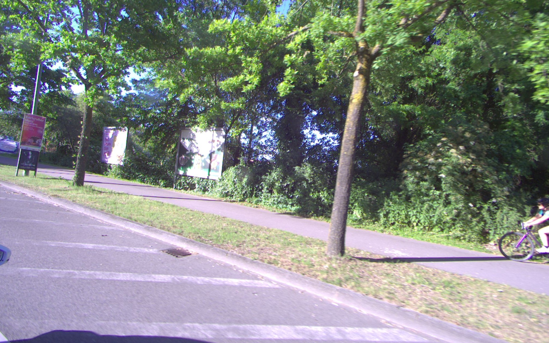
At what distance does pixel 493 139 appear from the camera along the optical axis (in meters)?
9.67

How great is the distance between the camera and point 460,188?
344 inches

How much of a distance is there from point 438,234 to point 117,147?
22.2 meters

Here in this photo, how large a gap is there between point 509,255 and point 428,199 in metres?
2.62

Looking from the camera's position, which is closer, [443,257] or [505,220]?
[443,257]

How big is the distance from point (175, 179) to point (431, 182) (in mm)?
14017

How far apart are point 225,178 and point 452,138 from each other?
10544mm

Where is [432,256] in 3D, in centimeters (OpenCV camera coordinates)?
(371, 177, 668)

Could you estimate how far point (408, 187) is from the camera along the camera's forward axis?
9.80m

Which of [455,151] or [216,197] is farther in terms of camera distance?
[216,197]

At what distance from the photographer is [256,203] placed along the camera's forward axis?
12629 mm

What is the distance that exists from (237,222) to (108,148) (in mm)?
19647

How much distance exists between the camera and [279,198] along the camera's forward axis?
41.8 feet

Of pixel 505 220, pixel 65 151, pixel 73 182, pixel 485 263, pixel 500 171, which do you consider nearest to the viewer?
pixel 485 263

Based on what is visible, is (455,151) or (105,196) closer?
(455,151)

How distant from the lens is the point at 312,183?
37.8ft

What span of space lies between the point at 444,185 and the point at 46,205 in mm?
11551

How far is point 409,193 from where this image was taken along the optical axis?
9841mm

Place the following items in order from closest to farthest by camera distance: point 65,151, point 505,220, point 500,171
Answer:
point 505,220, point 500,171, point 65,151

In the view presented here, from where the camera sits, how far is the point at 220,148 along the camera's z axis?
15.8 m

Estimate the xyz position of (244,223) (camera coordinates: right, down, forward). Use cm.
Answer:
(-90, 120, 806)

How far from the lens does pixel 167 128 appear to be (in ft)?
57.1

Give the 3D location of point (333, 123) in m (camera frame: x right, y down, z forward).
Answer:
(2.48, -2.31, 12.16)
